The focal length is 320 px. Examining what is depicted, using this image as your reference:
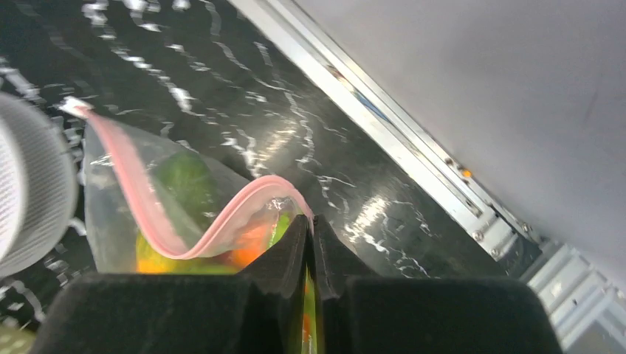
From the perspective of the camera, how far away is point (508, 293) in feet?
0.11

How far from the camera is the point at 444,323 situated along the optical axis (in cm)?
3.1

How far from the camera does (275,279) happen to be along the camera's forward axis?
0.08 metres

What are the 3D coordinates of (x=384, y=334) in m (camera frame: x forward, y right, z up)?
(0.031, 0.007, -0.015)

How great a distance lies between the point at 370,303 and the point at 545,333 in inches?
0.69

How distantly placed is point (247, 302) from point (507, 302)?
27 mm

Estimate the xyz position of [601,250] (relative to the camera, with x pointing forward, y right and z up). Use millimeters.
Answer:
(302, 275, -67)

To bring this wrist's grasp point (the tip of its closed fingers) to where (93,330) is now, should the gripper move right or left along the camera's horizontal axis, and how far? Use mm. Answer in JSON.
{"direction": "left", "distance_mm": 19}

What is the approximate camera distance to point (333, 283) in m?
0.07

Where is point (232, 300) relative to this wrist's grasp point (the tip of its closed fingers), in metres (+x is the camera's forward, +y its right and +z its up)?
(-0.116, -0.006, 0.007)

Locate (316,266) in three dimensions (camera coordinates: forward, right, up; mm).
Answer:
(89, 1, -24)

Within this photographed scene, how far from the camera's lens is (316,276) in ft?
0.27

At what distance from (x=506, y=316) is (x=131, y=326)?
37 mm

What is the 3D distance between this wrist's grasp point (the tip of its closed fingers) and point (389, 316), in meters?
0.12

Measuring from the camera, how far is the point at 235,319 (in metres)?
0.03

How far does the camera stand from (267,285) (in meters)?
0.07

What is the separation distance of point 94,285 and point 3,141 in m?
0.32

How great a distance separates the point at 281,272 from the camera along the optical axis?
0.08 m

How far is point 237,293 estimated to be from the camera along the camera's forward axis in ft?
0.11

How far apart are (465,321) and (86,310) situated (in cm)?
3.8
